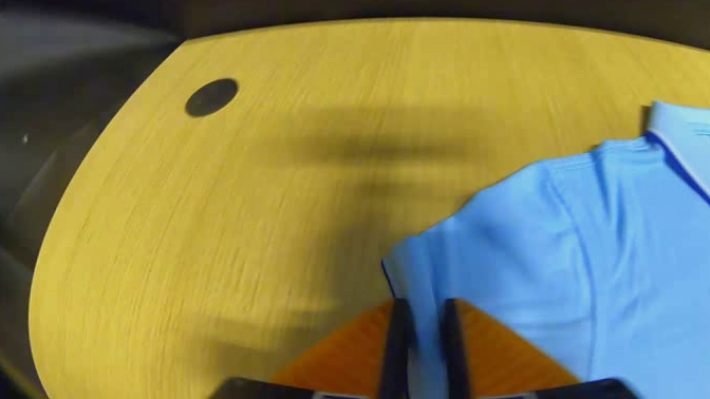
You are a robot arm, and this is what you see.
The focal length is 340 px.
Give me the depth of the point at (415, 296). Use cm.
About 14.9cm.
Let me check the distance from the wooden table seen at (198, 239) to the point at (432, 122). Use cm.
About 17.5cm.
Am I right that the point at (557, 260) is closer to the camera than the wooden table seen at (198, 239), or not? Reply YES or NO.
YES.
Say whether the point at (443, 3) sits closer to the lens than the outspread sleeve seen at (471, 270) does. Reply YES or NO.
NO.
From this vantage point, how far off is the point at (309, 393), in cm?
About 7.3cm.
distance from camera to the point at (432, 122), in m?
About 0.213m.
